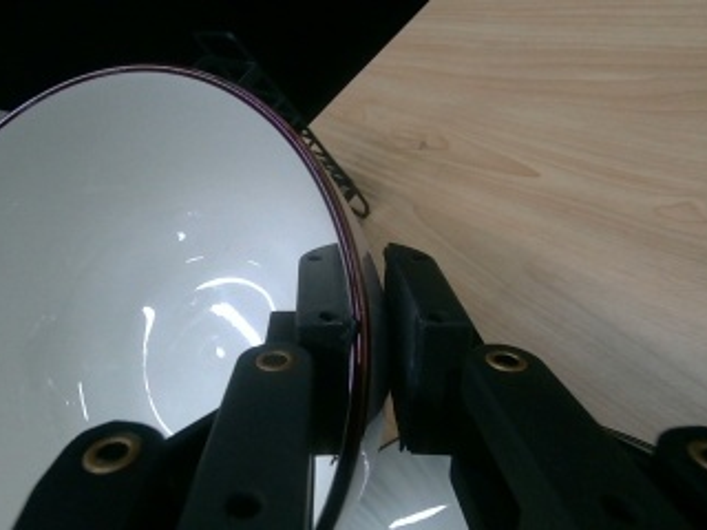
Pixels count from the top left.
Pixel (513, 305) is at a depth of 24.4 cm.
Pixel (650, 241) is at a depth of 22.9 cm.
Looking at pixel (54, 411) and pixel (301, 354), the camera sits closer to pixel (301, 354).
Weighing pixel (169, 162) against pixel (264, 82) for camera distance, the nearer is pixel (169, 162).
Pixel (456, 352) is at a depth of 7.8 cm.
